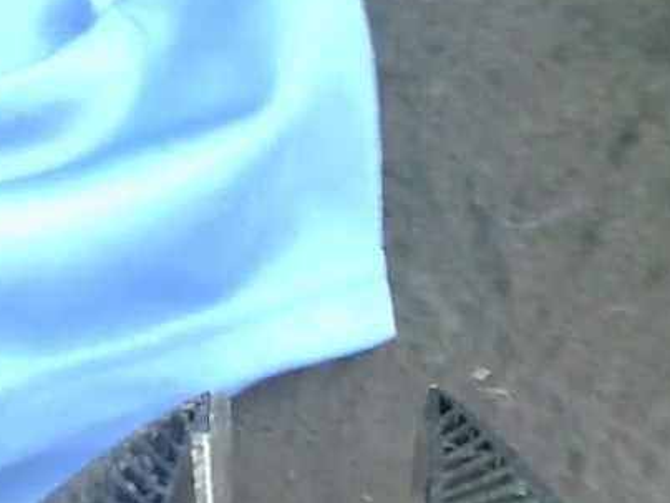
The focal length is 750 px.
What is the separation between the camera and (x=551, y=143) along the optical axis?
166 millimetres

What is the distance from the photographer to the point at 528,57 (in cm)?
16.4

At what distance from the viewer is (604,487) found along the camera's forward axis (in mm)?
175

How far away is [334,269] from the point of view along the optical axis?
165 mm

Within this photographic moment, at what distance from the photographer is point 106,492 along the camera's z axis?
9.7 cm

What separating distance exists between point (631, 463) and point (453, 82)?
0.093 m

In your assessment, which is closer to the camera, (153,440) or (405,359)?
(153,440)

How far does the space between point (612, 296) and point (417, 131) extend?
5.5 cm

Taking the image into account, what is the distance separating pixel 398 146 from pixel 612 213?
48 millimetres

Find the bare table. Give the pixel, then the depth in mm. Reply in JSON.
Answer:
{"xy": [599, 150], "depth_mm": 167}

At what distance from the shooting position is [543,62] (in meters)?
0.164

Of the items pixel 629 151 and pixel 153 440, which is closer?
pixel 153 440

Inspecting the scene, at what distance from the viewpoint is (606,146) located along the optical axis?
6.57 inches

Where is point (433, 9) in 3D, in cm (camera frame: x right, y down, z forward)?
(2.0, -5.0, 16.2)

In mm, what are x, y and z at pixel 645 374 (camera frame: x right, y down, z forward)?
(68, 27, 173)

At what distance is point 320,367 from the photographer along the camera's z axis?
16.8cm

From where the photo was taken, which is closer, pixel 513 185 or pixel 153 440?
pixel 153 440

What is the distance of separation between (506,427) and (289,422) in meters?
0.048
